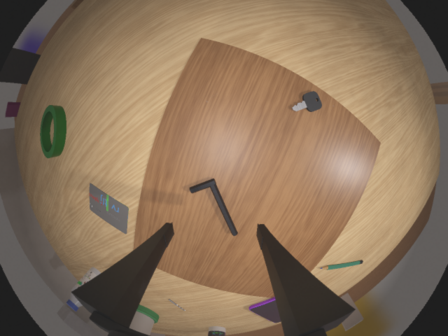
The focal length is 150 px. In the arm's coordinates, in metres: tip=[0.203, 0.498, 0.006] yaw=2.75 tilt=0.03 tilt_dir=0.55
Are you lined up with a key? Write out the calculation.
Key: pixel (308, 102)
Going straight down, the gripper lands at: (218, 204)
Offset right in the picture ≈ 0.102 m
Offset up in the picture ≈ 0.116 m
Picture right, in the arm's axes = (cos(yaw), sin(yaw)) = (cos(2.75), sin(2.75)) = (-0.924, 0.382)
Picture up, in the arm's axes = (-sin(yaw), cos(yaw)) = (-0.382, -0.924)
Move = offset right * picture right + offset up * picture up = 0.102 * (-0.924, 0.382) + 0.116 * (-0.382, -0.924) = (-0.139, -0.068) m
New position = tip + move = (0.203, 0.498) + (-0.139, -0.068) = (0.064, 0.430) m
Distance to move = sqrt((-0.139)^2 + (-0.068)^2) = 0.155 m
Lined up (within 0.02 m)? 0.155 >= 0.02, so no
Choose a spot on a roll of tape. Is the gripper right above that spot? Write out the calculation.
Roll of tape: pixel (59, 131)
Going straight down, the gripper lands at: (218, 204)
Offset right in the picture ≈ -0.268 m
Offset up in the picture ≈ 0.109 m
Picture right, in the arm's axes = (cos(yaw), sin(yaw)) = (cos(2.75), sin(2.75)) = (-0.924, 0.382)
Picture up, in the arm's axes = (-sin(yaw), cos(yaw)) = (-0.382, -0.924)
Move = offset right * picture right + offset up * picture up = -0.268 * (-0.924, 0.382) + 0.109 * (-0.382, -0.924) = (0.206, -0.203) m
New position = tip + move = (0.203, 0.498) + (0.206, -0.203) = (0.409, 0.295) m
Distance to move = sqrt(0.206^2 + (-0.203)^2) = 0.289 m
Lined up (within 0.02 m)? 0.289 >= 0.02, so no
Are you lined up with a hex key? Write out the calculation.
Hex key: pixel (218, 201)
Going straight down, the gripper lands at: (218, 204)
Offset right in the picture ≈ 0.001 m
Offset up in the picture ≈ 0.007 m
Picture right, in the arm's axes = (cos(yaw), sin(yaw)) = (cos(2.75), sin(2.75)) = (-0.924, 0.382)
Picture up, in the arm's axes = (-sin(yaw), cos(yaw)) = (-0.382, -0.924)
Move = offset right * picture right + offset up * picture up = 0.001 * (-0.924, 0.382) + 0.007 * (-0.382, -0.924) = (-0.004, -0.006) m
New position = tip + move = (0.203, 0.498) + (-0.004, -0.006) = (0.199, 0.492) m
Distance to move = sqrt((-0.004)^2 + (-0.006)^2) = 0.007 m
Lined up (within 0.02 m)? 0.007 < 0.02, so yes
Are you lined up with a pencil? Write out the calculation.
Pencil: pixel (342, 265)
Going straight down, the gripper lands at: (218, 204)
Offset right in the picture ≈ 0.233 m
Offset up in the picture ≈ -0.147 m
Picture right, in the arm's axes = (cos(yaw), sin(yaw)) = (cos(2.75), sin(2.75)) = (-0.924, 0.382)
Picture up, in the arm's axes = (-sin(yaw), cos(yaw)) = (-0.382, -0.924)
Move = offset right * picture right + offset up * picture up = 0.233 * (-0.924, 0.382) + (-0.147) * (-0.382, -0.924) = (-0.159, 0.225) m
New position = tip + move = (0.203, 0.498) + (-0.159, 0.225) = (0.044, 0.723) m
Distance to move = sqrt((-0.159)^2 + 0.225^2) = 0.276 m
Lined up (within 0.02 m)? 0.276 >= 0.02, so no
